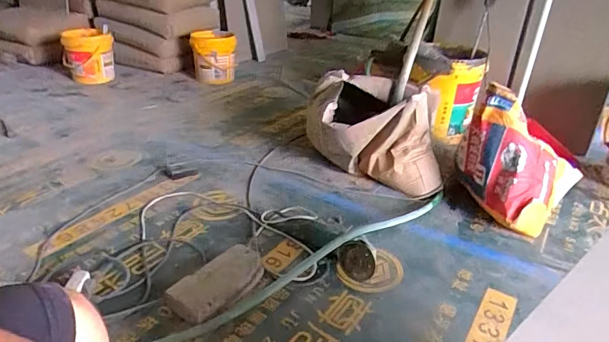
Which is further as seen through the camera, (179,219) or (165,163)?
(165,163)

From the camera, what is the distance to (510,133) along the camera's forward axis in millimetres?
1182

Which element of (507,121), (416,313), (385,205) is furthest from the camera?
(385,205)

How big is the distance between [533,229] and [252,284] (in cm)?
76.0

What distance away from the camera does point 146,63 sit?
7.659ft

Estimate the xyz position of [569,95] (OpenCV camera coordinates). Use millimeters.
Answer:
(1042, -295, 1718)

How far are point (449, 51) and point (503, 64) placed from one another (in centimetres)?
23.4

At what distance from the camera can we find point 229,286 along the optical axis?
92.9cm

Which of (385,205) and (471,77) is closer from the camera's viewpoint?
(385,205)

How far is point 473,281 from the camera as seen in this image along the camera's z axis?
41.05 inches

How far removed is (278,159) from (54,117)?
1035 millimetres

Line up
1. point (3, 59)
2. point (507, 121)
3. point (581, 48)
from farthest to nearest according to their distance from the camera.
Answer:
point (3, 59) → point (581, 48) → point (507, 121)

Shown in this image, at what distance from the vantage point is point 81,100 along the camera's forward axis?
6.390 ft

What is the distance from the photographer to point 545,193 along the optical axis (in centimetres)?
116.6

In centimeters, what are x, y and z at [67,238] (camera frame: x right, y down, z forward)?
(-61.1, 17.5, 112.9)

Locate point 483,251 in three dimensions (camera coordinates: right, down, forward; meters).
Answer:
(0.478, 0.214, 1.170)

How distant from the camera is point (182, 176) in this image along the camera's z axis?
4.655 feet

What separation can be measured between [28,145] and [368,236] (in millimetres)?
1251

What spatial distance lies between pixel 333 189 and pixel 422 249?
0.37 metres

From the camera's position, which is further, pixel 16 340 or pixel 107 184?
pixel 107 184

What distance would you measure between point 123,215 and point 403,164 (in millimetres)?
839

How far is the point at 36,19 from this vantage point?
7.884 ft

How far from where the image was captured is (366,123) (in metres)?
1.31
